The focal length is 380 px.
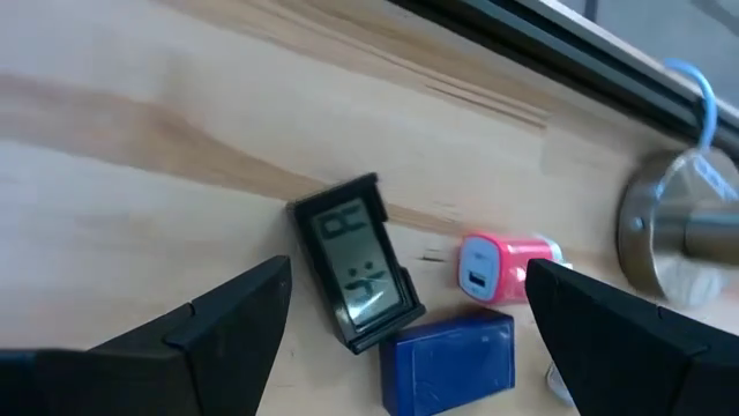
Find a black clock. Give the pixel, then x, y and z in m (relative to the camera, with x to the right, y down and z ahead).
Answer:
(355, 260), at (-0.006, 0.019, 0.145)

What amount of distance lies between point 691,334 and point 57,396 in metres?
0.088

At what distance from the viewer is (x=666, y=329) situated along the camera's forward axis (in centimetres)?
6.4

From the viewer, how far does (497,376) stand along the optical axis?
0.546 ft

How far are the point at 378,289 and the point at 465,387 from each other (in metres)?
0.060

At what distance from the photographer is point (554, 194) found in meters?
0.207

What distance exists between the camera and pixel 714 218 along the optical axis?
0.683ft

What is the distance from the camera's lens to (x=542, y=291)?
0.094 metres

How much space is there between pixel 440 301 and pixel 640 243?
13.0 cm

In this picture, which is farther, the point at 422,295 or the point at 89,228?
the point at 422,295

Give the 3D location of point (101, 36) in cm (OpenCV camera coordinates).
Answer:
(-8.9, -5.8, 12.2)

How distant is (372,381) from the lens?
0.160 meters

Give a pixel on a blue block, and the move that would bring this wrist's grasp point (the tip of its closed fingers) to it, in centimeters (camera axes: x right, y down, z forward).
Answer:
[448, 363], offset (2.2, 4.5, 4.7)

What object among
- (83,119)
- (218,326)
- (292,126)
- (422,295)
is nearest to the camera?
(218,326)

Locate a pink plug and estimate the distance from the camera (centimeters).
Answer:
(498, 265), 15.4 centimeters

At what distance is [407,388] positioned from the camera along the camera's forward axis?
149 mm

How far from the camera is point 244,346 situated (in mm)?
76

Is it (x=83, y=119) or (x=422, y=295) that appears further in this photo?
(x=422, y=295)

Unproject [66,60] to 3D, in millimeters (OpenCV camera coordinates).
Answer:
(-98, -48, 118)

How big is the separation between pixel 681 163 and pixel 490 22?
5.89 inches
